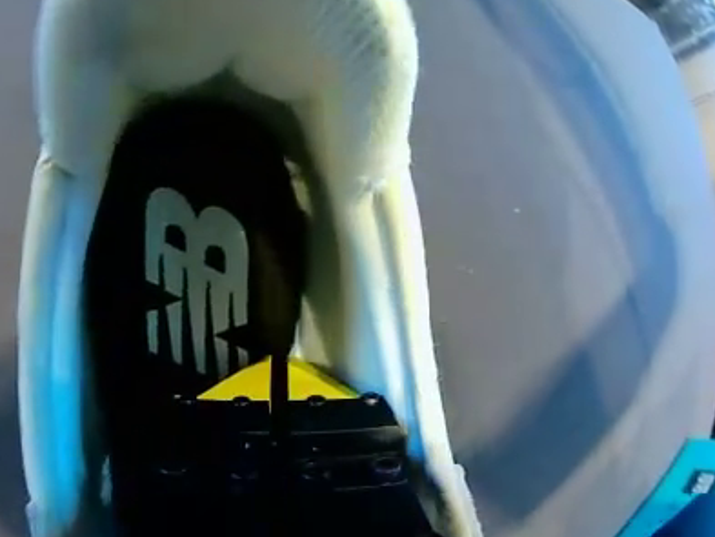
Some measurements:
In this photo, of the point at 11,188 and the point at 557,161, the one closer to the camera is the point at 11,188.
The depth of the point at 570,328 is 8.5 inches.
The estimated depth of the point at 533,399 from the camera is 7.9 inches.
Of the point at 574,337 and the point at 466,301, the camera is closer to the point at 466,301.
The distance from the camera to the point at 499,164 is 7.7 inches.
